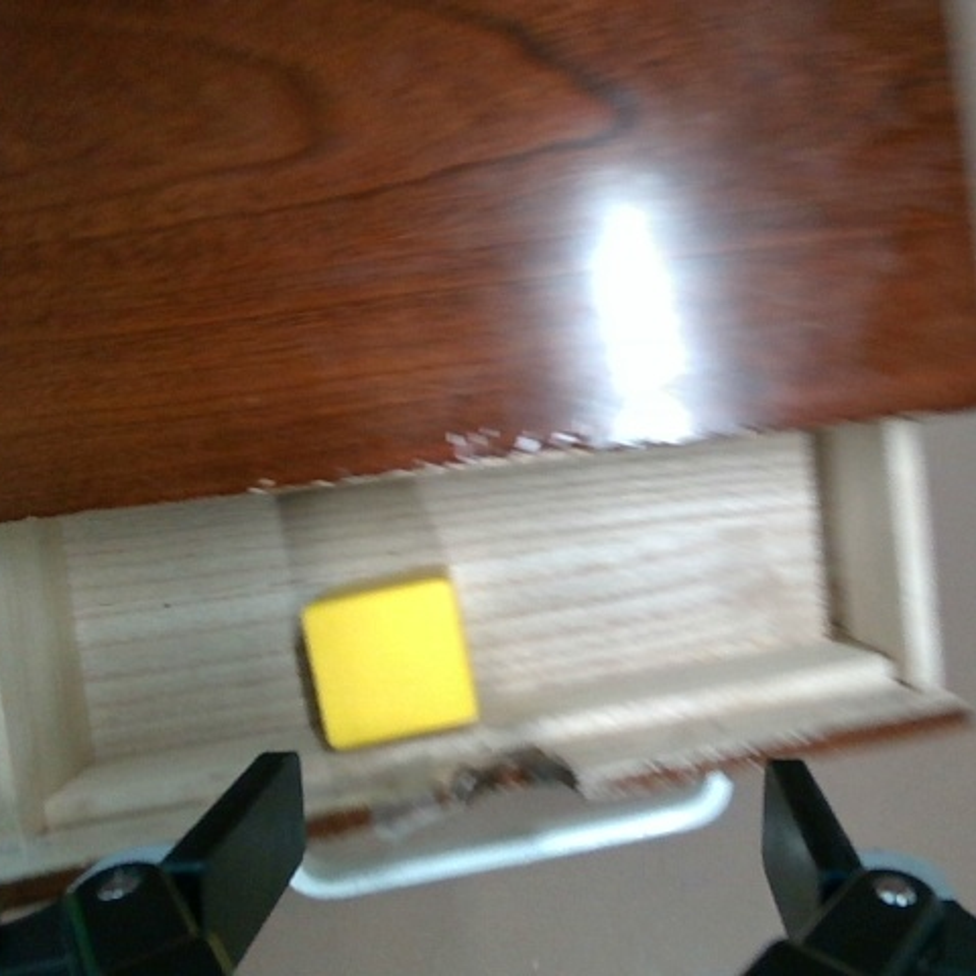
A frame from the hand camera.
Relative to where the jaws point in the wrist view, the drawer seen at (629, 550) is 18 mm up.
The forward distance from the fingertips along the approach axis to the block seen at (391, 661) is 100 mm.
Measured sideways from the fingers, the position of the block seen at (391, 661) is 56 mm left.
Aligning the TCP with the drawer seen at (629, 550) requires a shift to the right.
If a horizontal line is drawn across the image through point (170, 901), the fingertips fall above it.
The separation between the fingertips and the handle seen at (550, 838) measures 141 mm.
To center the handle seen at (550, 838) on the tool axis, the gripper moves 4 mm left and 81 mm down.
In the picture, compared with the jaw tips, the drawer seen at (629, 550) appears higher.
